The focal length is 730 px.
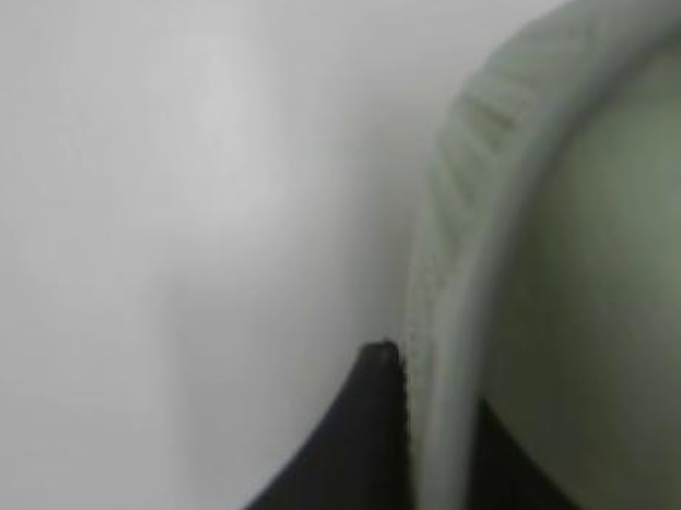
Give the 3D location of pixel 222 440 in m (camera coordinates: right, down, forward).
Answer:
(-0.037, 0.059, 0.241)

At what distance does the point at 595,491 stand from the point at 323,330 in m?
0.09

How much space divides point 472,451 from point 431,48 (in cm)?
16.1

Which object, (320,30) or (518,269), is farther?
(320,30)

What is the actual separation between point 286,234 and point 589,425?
104 mm

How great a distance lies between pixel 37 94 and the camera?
21.8cm

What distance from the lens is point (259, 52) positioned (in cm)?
21.9

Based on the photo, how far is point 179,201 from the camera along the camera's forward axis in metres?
0.23

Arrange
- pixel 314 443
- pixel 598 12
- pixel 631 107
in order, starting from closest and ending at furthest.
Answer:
pixel 314 443, pixel 631 107, pixel 598 12

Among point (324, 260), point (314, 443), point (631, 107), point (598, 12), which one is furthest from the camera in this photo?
point (324, 260)

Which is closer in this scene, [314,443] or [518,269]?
[314,443]

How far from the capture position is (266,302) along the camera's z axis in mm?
234

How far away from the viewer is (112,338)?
23.3 centimetres

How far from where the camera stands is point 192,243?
229 millimetres

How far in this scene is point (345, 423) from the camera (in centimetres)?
9.3

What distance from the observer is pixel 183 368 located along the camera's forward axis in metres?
0.24

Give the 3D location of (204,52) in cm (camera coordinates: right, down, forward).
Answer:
(-4.0, -6.0, 21.8)

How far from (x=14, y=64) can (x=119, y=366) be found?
95 mm

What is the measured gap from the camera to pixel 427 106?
225 millimetres

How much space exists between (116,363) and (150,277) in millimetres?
29

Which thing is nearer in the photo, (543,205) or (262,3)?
(543,205)

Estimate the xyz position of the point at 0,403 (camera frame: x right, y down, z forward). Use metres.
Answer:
(-0.102, 0.044, 0.235)

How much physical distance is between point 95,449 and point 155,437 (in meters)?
0.02
